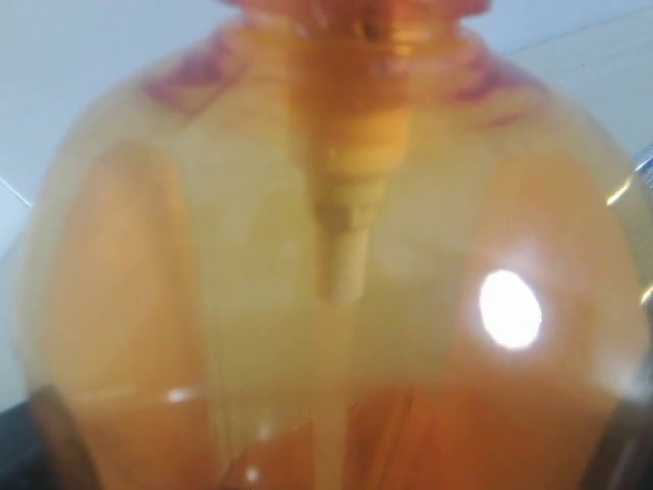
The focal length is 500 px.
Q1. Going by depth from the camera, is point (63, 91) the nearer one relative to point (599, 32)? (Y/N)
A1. N.

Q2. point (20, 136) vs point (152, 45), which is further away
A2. Point (20, 136).

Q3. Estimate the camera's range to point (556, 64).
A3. Approx. 41.3 cm.

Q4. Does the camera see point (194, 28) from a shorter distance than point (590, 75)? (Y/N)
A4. N.

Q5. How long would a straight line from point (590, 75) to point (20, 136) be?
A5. Approx. 57.1 cm.

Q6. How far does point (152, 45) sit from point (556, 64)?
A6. Approx. 35.3 cm.

